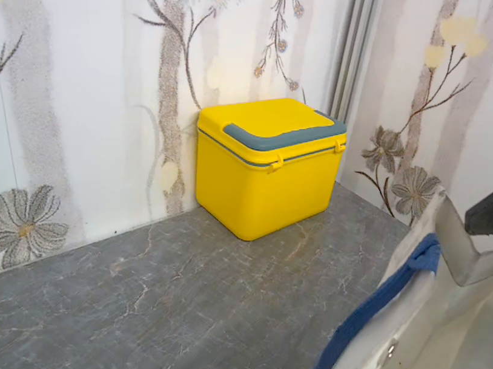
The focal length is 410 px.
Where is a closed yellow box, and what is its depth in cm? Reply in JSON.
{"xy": [266, 169], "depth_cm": 51.8}
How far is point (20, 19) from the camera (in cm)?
39.8
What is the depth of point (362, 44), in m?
0.71
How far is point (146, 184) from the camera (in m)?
0.56
